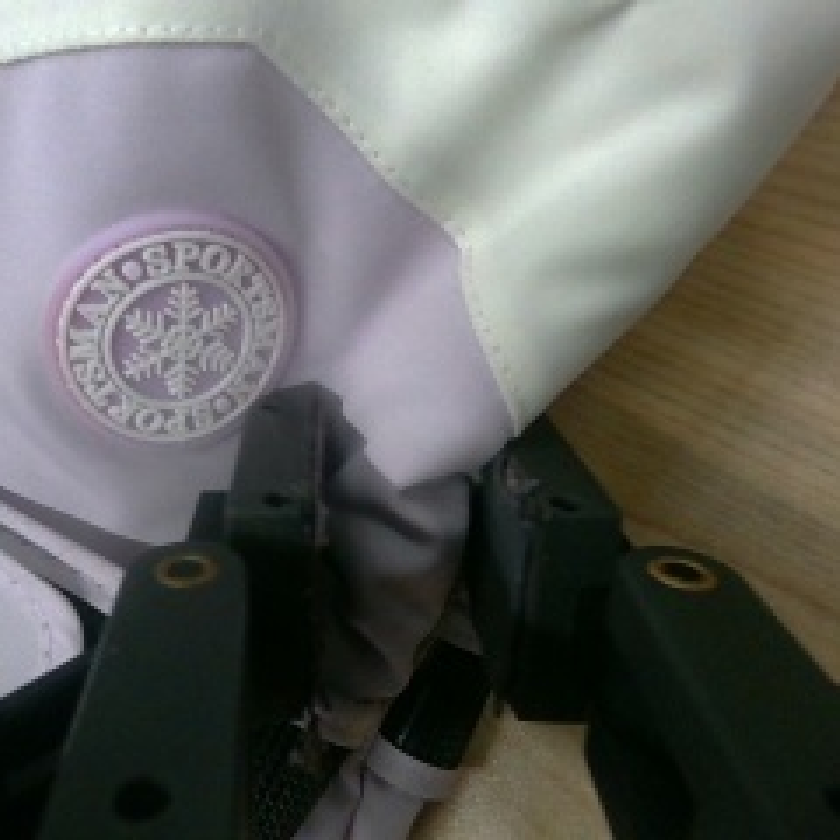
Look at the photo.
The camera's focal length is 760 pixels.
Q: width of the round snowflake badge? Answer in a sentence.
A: Width-wise, the round snowflake badge comes in at 27 mm.
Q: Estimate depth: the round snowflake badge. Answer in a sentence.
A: In camera coordinates, the round snowflake badge has a depth of 88 mm.
